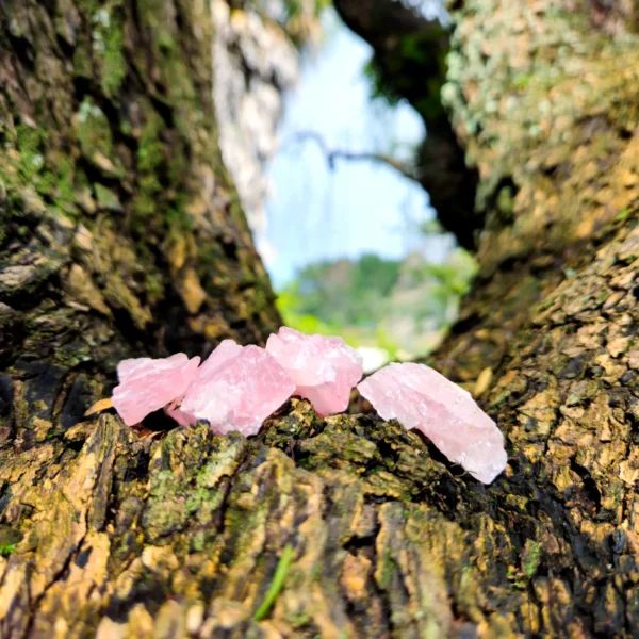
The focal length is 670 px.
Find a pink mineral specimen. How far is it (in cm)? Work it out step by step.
Pixel: (439, 415)
Edge pixels: (377, 372), (505, 463)
Span in the image = sqrt((505 - 377)**2 + (463 - 372)**2) = 157 px
True span ~ 3.8 cm
Distance = focal length * true span / span in the image = 670 * 3.8 / 157 = 16.2 cm
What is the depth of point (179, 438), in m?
0.147
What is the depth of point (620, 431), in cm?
15.4
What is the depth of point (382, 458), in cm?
15.0
